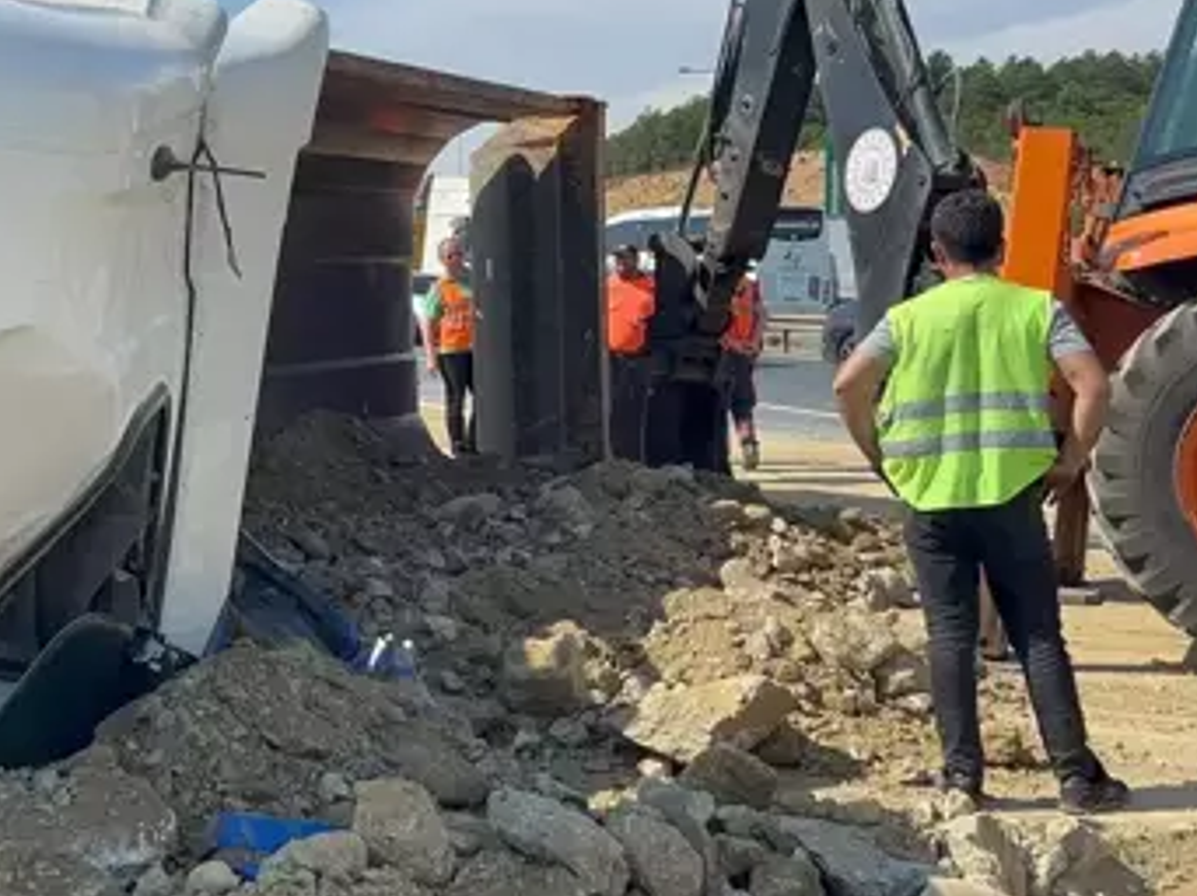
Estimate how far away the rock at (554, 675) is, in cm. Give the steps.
Endpoints: (500, 672), (596, 671)
Physical span ≈ 21.9 cm
Span in pixels = sqrt((596 - 500)^2 + (672 - 671)^2) = 96 px
Focal length ≈ 1970 px
Distance from the camera = focal length * physical span / span in pixels = 1970 * 21.9 / 96 = 449.4 cm
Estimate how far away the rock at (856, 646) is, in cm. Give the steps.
Endpoints: (809, 636), (903, 649)
Physical span ≈ 24.0 cm
Span in pixels = sqrt((903 - 809)^2 + (649 - 636)^2) = 95 px
Distance from the camera = focal length * physical span / span in pixels = 1970 * 24.0 / 95 = 497.7 cm
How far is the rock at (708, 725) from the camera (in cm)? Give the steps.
Endpoints: (620, 731), (796, 709)
Physical span ≈ 38.2 cm
Span in pixels = sqrt((796 - 620)^2 + (731 - 709)^2) = 177 px
Distance from the camera = focal length * physical span / span in pixels = 1970 * 38.2 / 177 = 425.2 cm
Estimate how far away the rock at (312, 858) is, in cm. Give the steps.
Endpoints: (262, 862), (369, 861)
Physical span ≈ 14.6 cm
Span in pixels = sqrt((369 - 262)^2 + (862 - 861)^2) = 107 px
Distance from the camera = focal length * physical span / span in pixels = 1970 * 14.6 / 107 = 268.8 cm
